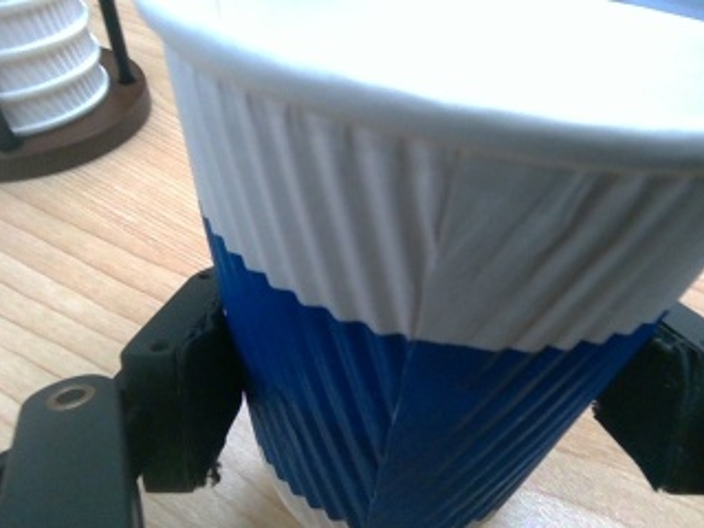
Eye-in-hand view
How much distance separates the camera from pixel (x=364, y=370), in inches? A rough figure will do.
Pixel (x=364, y=370) sits about 2 in away.
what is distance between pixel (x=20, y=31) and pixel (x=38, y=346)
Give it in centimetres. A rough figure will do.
They're about 12 cm apart.
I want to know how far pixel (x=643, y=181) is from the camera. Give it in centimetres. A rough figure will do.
Approximately 3 cm.
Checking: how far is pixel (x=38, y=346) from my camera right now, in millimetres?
The camera is 145 mm from pixel (x=38, y=346).
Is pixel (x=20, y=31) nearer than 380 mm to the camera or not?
Yes.
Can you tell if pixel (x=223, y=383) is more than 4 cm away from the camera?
Yes.
